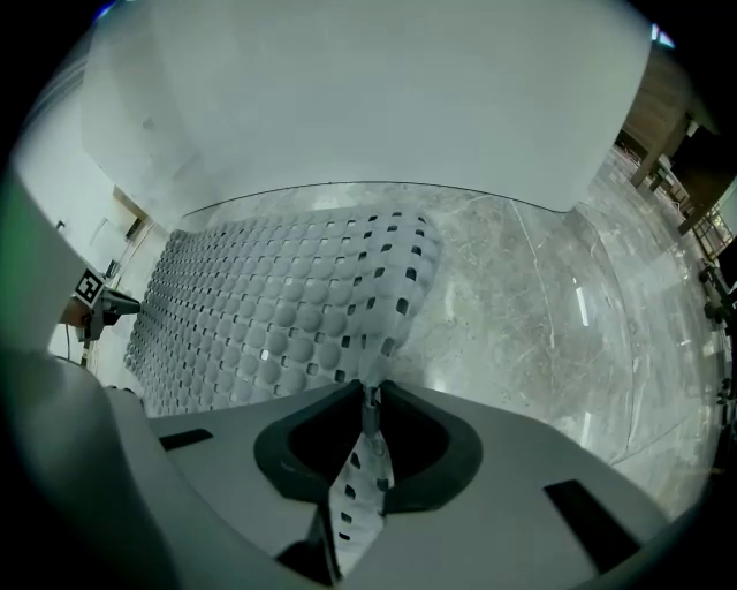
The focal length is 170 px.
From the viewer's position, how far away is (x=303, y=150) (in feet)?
0.69

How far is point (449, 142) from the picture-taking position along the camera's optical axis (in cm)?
16.5

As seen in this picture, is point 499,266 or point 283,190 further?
point 283,190

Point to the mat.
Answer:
[276,311]

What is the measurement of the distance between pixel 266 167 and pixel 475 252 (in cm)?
36.2

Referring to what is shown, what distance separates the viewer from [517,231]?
16.6cm

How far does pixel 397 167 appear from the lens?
212 mm

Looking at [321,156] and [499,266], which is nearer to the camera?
[499,266]

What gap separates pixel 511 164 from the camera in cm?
15.6

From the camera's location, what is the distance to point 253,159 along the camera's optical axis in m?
0.23

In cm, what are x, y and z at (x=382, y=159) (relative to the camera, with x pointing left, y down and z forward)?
(-1.3, -19.1, 20.6)

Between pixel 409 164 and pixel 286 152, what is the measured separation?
0.20 metres

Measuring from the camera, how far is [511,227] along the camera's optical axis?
169 millimetres

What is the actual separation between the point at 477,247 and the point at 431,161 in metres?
0.14

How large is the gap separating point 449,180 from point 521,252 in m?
0.14

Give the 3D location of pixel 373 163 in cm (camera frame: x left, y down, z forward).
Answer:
(-0.1, -19.1, 21.4)

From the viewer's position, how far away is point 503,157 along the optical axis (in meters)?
0.15

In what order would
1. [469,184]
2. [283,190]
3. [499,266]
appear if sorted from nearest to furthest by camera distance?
[499,266] → [469,184] → [283,190]
